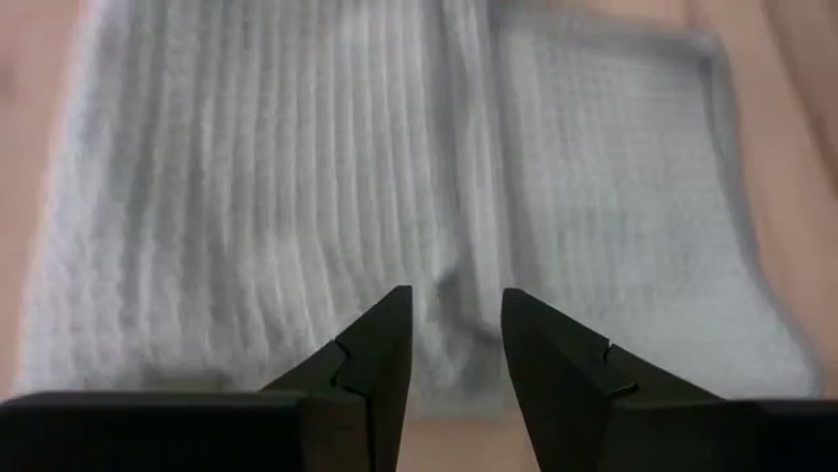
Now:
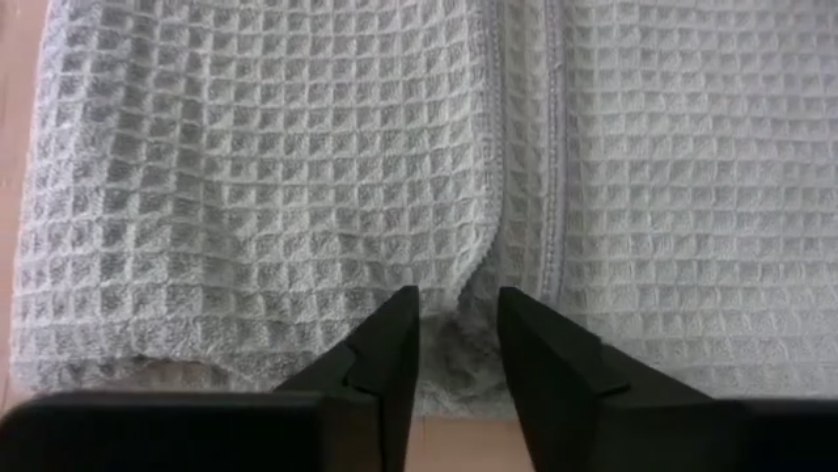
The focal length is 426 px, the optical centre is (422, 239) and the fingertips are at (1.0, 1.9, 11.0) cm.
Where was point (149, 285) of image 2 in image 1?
[161, 303]
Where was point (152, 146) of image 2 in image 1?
[162, 185]
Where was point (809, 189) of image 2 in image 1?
[684, 235]
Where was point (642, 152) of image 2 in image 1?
[563, 201]
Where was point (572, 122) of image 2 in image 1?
[509, 176]
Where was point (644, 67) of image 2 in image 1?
[560, 134]
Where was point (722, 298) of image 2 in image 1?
[632, 314]
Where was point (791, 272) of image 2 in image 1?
[679, 295]
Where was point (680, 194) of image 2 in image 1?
[594, 235]
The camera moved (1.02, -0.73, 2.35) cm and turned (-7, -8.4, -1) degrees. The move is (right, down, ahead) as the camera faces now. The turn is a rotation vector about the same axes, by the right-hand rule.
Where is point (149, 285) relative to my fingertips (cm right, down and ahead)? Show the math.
Match in image 1: (161, 303)
Lens distortion: small
Corrected for the turn = (161, 303) rotated by (7, 8.4, 1) degrees = (242, 244)
Shift in x = 242 − 149 = 93 px
Pixels from centre = 242 − 422 = -180 px
Depth = (focal length × move right − pixels from centre × move ahead) ÷ shift = (426 × 1.02 − (-180) × 2.35) ÷ 93 = (434.52 − (-423)) ÷ 93 = 857.52 ÷ 93 = 9.2 cm
Right of the camera = (x − centre x) × depth ÷ focal length = (149 − 422) × 9.2 ÷ 426 = -5.9 cm
Down from the camera = (y − centre y) × depth ÷ focal length = (285 − 239) × 9.2 ÷ 426 = 1.0 cm
Offset = (right, down, depth) − fingertips = (-5.9, 1.0, 9.2) − (1.0, 1.9, 11.0) = (-6.9, -0.9, -1.8) cm
Between the fingers? no
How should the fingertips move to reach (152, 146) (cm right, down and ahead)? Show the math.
Match in image 1: (162, 185)
Lens distortion: small
Corrected for the turn = (162, 185) rotated by (7, 8.4, 1) degrees = (238, 133)
Shift in x = 238 − 152 = 86 px
Pixels from centre = 238 − 422 = -184 px
Depth = (focal length × move right − pixels from centre × move ahead) ÷ shift = (426 × 1.02 − (-184) × 2.35) ÷ 86 = (434.52 − (-432.4)) ÷ 86 = 866.92 ÷ 86 = 10.1 cm
Right of the camera = (x − centre x) × depth ÷ focal length = (152 − 422) × 10.1 ÷ 426 = -6.4 cm
Down from the camera = (y − centre y) × depth ÷ focal length = (146 − 239) × 10.1 ÷ 426 = -2.2 cm
Offset = (right, down, depth) − fingertips = (-6.4, -2.2, 10.1) − (1.0, 1.9, 11.0) = (-7.4, -4.1, -0.9) cm
Between the fingers? no
